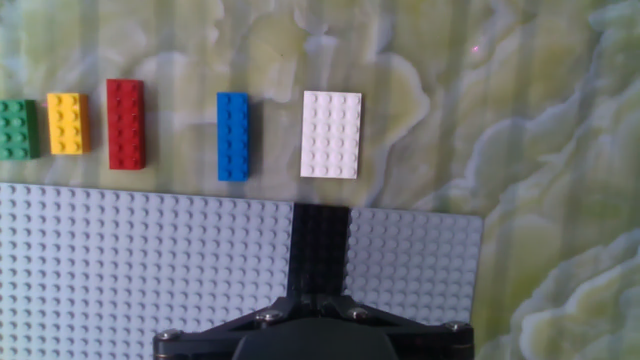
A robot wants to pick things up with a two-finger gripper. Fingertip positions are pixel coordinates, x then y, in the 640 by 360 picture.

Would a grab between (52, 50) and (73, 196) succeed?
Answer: Yes

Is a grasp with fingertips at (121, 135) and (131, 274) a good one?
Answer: No

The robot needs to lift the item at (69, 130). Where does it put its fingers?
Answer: [[57, 49], [88, 195]]

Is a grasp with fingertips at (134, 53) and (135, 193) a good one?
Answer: Yes

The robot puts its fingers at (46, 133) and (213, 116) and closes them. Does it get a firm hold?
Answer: No

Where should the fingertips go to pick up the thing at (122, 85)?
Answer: [[116, 182], [142, 65]]

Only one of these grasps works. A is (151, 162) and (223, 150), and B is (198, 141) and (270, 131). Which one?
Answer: B

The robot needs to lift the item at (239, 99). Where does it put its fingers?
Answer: [[199, 136], [269, 138]]

